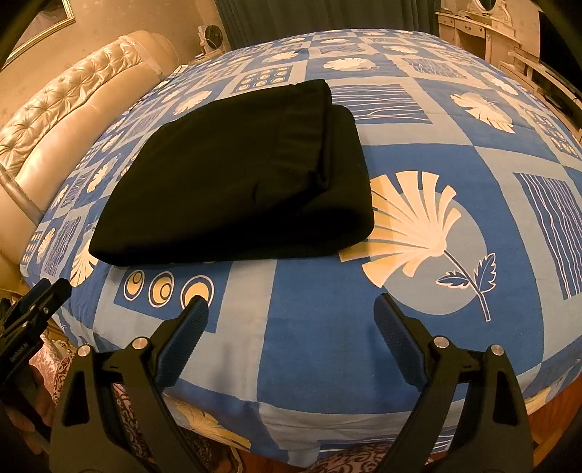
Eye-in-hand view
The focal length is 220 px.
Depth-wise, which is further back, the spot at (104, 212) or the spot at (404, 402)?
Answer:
The spot at (104, 212).
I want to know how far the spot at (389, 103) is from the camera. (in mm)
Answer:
About 278 millimeters.
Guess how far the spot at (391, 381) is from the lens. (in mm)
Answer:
About 106 millimeters.
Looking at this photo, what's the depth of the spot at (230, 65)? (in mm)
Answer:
About 735 millimeters.
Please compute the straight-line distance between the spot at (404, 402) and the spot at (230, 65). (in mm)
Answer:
About 1100 millimeters.
